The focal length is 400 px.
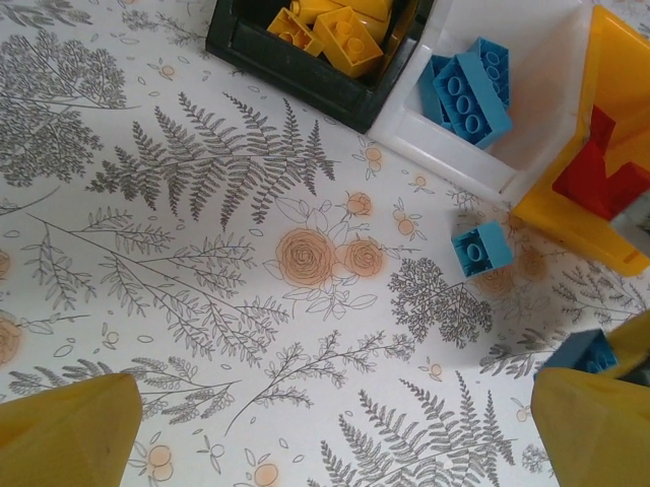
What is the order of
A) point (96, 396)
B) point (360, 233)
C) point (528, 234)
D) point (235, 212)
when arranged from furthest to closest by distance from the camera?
point (528, 234) > point (360, 233) > point (235, 212) > point (96, 396)

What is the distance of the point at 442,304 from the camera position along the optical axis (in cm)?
28.4

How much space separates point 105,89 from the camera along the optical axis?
0.832ft

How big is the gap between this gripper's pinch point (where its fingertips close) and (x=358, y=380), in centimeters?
16.5

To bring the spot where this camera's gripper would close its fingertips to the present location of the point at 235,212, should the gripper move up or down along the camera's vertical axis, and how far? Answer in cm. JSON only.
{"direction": "up", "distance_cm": 5.5}

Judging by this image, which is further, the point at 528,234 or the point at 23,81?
the point at 528,234

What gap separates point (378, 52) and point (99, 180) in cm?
21.6

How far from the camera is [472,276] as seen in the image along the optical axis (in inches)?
11.74

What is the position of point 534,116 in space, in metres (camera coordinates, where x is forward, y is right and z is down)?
(0.297, 0.156, -0.097)

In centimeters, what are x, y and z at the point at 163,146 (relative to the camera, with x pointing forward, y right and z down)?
(25.5, -10.7, -6.3)

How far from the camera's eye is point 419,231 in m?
0.30

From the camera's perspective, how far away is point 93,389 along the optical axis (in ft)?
0.27

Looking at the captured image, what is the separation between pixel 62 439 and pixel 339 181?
0.783ft

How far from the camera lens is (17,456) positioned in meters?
0.06

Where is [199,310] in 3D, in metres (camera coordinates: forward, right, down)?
(0.233, -0.076, 0.039)

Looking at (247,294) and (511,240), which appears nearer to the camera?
(247,294)

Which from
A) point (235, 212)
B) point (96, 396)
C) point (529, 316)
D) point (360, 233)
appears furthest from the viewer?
point (529, 316)

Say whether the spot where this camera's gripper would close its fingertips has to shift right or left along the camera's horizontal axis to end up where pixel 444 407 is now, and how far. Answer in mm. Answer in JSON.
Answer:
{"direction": "right", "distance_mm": 75}

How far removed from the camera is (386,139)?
0.27 meters

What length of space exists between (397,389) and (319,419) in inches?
2.17

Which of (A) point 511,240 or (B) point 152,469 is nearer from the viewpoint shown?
(B) point 152,469

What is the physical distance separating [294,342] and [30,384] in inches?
5.43

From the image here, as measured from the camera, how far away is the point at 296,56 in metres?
0.25

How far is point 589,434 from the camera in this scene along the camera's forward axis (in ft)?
0.24

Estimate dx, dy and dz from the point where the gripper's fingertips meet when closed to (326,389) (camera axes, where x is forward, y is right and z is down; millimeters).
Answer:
(149, -3, 55)

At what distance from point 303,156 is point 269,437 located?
184mm

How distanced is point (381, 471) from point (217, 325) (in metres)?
0.13
